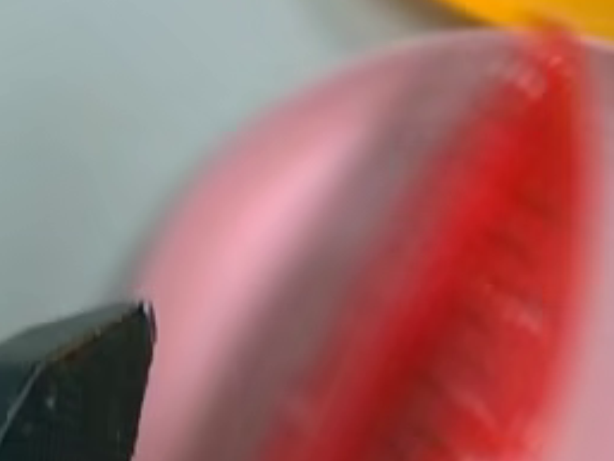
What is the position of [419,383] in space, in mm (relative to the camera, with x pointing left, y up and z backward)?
(-24, -33, -200)

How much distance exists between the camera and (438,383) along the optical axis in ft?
0.658

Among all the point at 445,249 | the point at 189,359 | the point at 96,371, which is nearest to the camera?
the point at 96,371

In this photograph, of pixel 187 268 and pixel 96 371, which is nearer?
pixel 96 371

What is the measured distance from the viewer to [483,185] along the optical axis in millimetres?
216

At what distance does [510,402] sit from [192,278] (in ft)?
0.317

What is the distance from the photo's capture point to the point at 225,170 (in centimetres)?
27.0

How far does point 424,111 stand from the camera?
27.0 cm

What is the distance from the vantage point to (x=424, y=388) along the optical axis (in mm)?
200

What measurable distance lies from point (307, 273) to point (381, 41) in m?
0.081

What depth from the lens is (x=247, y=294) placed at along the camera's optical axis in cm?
26.0

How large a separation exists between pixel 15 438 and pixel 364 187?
7.96 inches

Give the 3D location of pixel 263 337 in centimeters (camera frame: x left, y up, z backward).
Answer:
(1.1, -2.9, -25.4)

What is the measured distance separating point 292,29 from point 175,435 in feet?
0.436

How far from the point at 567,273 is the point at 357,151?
0.243 ft

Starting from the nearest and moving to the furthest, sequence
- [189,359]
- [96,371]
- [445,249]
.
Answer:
[96,371] < [445,249] < [189,359]

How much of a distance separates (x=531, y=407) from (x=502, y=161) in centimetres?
5.8

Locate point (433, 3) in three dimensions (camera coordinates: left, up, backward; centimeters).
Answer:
(-4.0, 7.1, -29.5)

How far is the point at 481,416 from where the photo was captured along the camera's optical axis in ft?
0.666

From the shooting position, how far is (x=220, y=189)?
269 mm

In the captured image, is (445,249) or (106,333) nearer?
(106,333)

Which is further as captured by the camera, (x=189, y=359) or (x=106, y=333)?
(x=189, y=359)

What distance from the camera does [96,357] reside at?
0.086m
